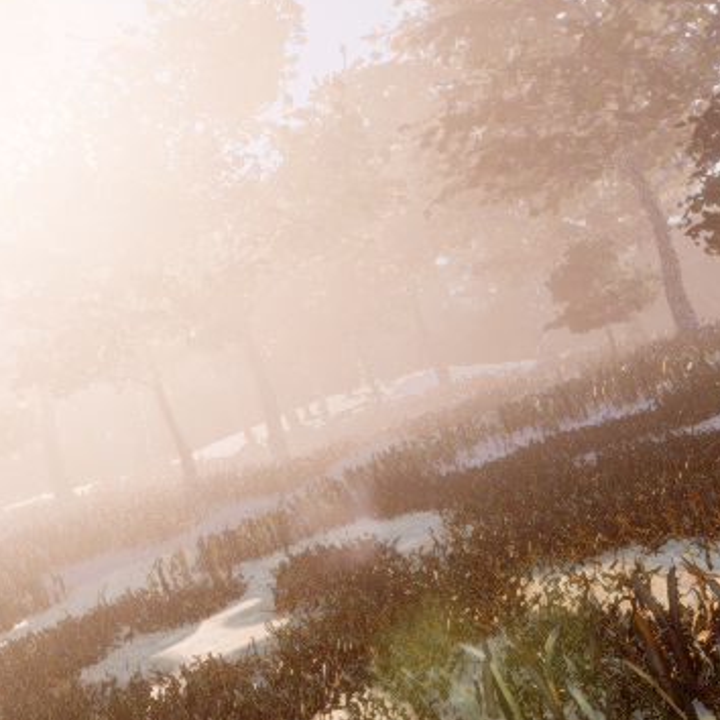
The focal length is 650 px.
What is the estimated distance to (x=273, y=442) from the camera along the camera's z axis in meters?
50.2

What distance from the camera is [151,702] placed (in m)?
7.95

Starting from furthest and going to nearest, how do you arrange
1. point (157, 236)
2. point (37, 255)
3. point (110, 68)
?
point (110, 68) → point (157, 236) → point (37, 255)

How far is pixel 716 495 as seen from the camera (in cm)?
951

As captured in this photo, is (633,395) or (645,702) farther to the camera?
(633,395)

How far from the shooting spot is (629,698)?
205 inches

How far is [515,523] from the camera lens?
1107 centimetres

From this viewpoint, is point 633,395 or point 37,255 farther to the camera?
point 37,255

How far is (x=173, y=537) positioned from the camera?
28399mm

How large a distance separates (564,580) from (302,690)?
153 inches

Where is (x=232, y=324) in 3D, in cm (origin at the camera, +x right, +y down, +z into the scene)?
(-925, -243, 4574)

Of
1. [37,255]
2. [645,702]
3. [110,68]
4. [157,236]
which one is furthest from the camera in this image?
[110,68]

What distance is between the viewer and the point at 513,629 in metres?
7.26

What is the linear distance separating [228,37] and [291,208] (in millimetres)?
13017

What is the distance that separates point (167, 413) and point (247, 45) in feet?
90.9

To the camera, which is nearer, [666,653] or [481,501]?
[666,653]

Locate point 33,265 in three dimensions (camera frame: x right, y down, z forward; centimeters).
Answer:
(-2052, -595, 3859)

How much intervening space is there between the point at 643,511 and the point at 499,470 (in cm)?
702

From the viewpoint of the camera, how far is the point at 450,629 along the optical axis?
7608 mm

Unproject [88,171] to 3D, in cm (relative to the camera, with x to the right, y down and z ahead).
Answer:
(-1930, -1319, 4471)

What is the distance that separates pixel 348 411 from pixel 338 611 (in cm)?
7104

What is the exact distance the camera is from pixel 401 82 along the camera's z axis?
196 feet

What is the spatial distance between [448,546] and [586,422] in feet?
40.4
